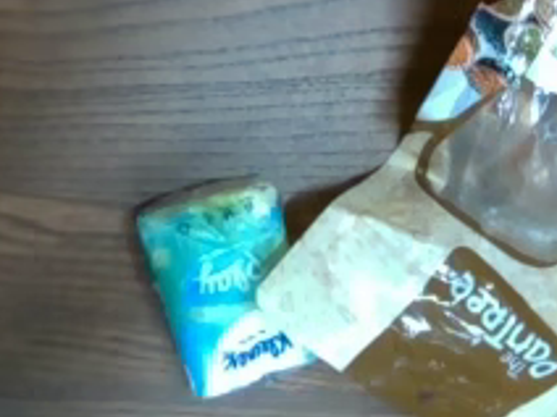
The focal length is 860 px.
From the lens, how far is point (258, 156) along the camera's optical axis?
34.1cm

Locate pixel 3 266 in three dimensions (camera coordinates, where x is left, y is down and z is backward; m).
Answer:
(0.105, 0.022, -0.330)

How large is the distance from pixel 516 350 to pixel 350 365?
61 mm

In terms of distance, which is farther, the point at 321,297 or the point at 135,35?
the point at 135,35

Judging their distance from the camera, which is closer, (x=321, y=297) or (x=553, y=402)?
(x=321, y=297)

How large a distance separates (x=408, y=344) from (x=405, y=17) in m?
0.132

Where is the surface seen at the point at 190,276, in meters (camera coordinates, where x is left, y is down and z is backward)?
(0.032, 0.025, -0.313)

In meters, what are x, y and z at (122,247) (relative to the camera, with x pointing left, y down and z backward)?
(0.061, 0.015, -0.337)

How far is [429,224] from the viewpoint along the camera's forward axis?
0.313 meters

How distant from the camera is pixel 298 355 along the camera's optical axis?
1.073ft

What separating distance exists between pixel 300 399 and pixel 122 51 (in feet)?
0.521

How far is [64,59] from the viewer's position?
0.326 meters

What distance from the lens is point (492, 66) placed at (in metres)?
0.299

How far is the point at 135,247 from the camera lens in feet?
1.108

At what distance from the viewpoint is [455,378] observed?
0.316 m

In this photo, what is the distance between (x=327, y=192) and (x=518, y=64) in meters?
0.094

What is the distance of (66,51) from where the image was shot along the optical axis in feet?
1.068

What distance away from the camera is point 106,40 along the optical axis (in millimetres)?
327

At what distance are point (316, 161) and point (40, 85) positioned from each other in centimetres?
11.1

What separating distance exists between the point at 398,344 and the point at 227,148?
10.2 cm
